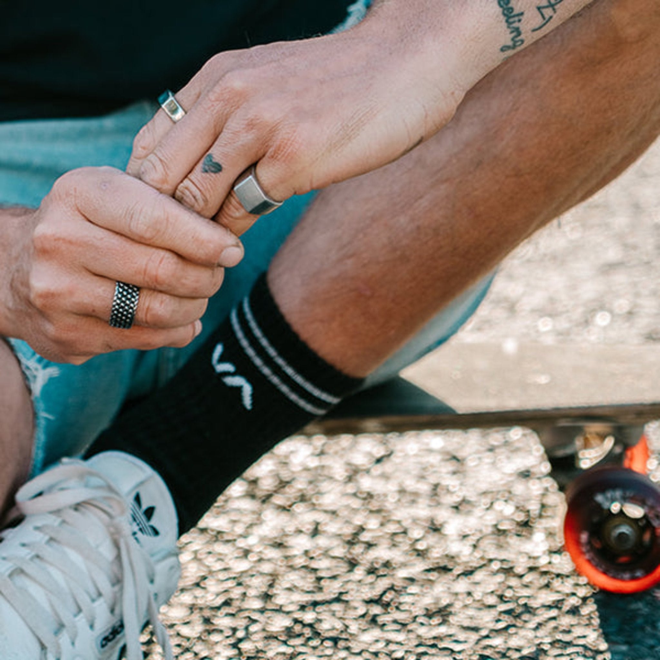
The true length of the engraved ring at (x=124, y=305), not its pixel size, is 23 millimetres.
The black sock appears at a camera distance of 780 millimetres.
Measured in 3D, the distance from the engraved ring at (x=124, y=305) to the silver signet ring at (x=253, y=194) is 90 millimetres.
The estimated length of the silver signet ring at (x=253, y=194) is 23 millimetres.
